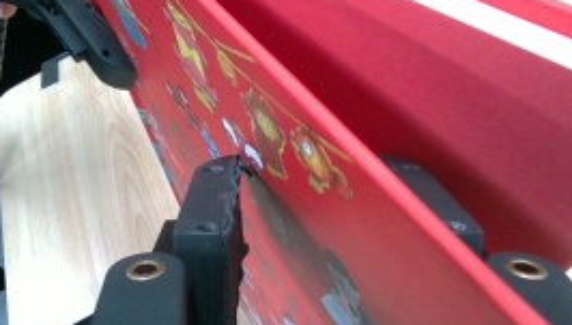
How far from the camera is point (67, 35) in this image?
19.2cm

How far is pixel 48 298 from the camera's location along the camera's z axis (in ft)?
1.185

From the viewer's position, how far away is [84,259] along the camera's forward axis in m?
0.373

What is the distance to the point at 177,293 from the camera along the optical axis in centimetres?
6.0

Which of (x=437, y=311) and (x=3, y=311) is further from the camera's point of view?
(x=3, y=311)

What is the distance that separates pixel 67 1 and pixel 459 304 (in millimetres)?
199

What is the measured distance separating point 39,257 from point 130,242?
0.282 feet

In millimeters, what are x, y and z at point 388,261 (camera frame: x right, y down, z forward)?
(14, 13, 64)

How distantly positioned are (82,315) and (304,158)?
0.335m

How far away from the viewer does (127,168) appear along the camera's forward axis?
16.34 inches

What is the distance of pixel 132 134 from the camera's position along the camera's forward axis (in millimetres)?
438

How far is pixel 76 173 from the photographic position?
0.430 m

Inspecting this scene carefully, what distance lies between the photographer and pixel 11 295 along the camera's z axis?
0.371m

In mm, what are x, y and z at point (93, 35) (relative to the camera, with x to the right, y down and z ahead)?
(-82, -54, 196)

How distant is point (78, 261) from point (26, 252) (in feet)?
0.189

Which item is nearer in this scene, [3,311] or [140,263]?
[140,263]
